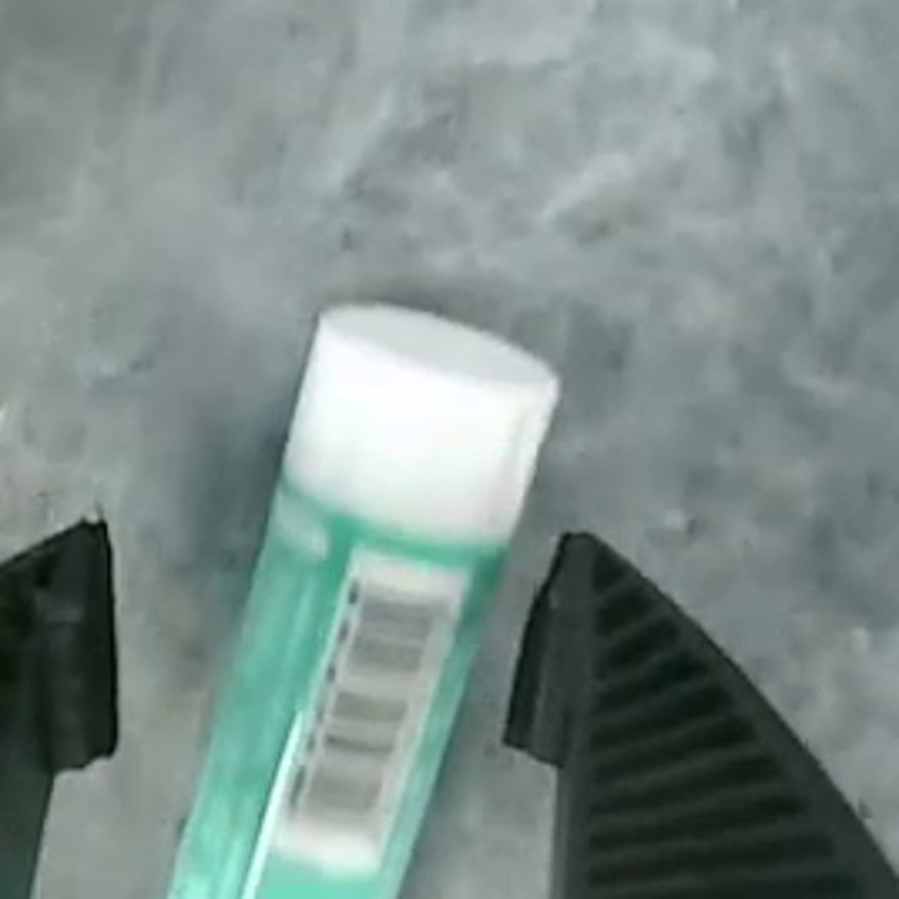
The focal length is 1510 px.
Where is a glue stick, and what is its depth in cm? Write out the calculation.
Location: (420, 420)
Edges: (221, 713), (433, 774)
Span in pixels = √((433 - 221)² + (774 - 713)²) = 221 px
Real span ≈ 1.9 cm
Depth = focal length × real span / span in pixels = 1510 × 1.9 / 221 = 13.0 cm
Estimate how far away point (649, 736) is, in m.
0.104
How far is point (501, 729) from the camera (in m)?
0.140
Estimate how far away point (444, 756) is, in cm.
14.1
